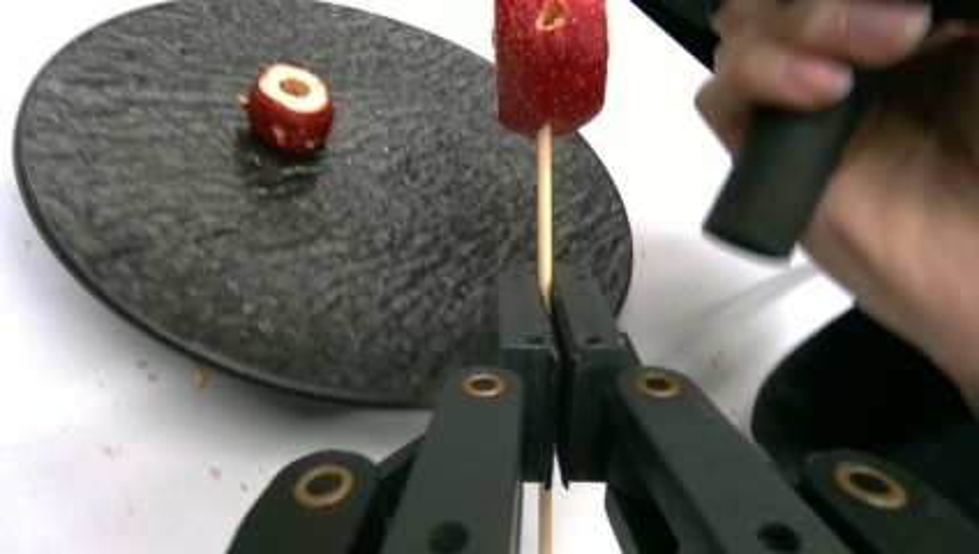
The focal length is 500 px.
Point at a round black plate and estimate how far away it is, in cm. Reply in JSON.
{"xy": [308, 268], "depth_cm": 15.3}
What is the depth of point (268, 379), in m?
0.116
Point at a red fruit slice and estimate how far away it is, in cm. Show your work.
Position in the image: (548, 31)
Edge pixels: (497, 68), (606, 68)
Size in the image = 606 - 497 = 109 px
Actual size ≈ 2.0 cm
Depth = focal length × actual size / size in the image = 500 × 2.0 / 109 = 9.2 cm
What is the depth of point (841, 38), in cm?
13.3
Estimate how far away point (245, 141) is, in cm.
17.9
